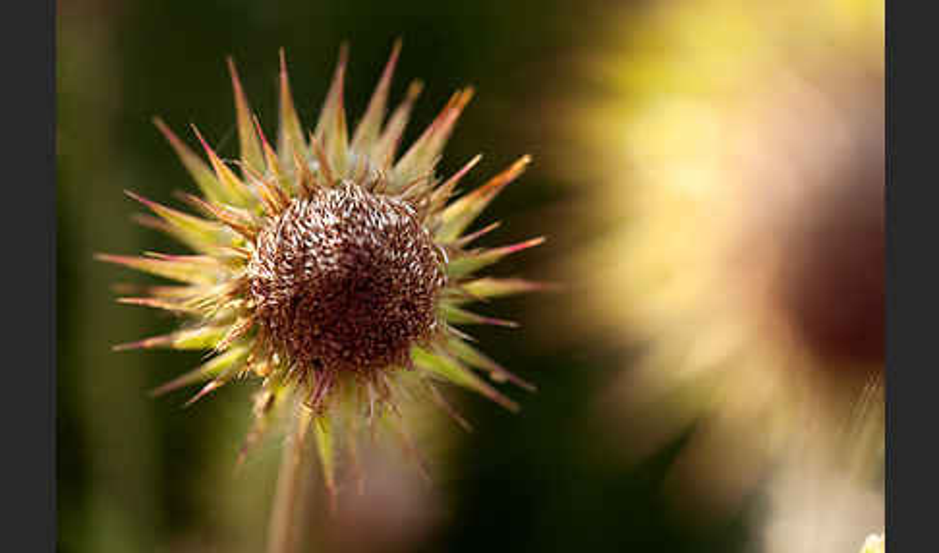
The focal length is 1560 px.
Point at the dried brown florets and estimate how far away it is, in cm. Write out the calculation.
Position in the image: (346, 281)
Edge pixels: (248, 277), (445, 283)
Apparent size = √((445 - 248)² + (283 - 277)²) = 197 px
Physical size ≈ 1.5 cm
Distance = focal length × physical size / apparent size = 1560 × 1.5 / 197 = 11.9 cm
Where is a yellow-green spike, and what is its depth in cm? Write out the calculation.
Position in the image: (165, 267)
Edge pixels: (95, 256), (215, 277)
Apparent size = √((215 - 95)² + (277 - 256)²) = 122 px
Physical size ≈ 1.0 cm
Distance = focal length × physical size / apparent size = 1560 × 1.0 / 122 = 12.8 cm
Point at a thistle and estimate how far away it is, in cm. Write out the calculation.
Position in the image: (329, 267)
Edge pixels: (140, 221), (538, 287)
Apparent size = √((538 - 140)² + (287 - 221)²) = 403 px
Physical size ≈ 3.3 cm
Distance = focal length × physical size / apparent size = 1560 × 3.3 / 403 = 12.8 cm
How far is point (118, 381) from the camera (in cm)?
16.8
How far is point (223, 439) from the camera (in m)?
0.17
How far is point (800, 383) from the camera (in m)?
0.16
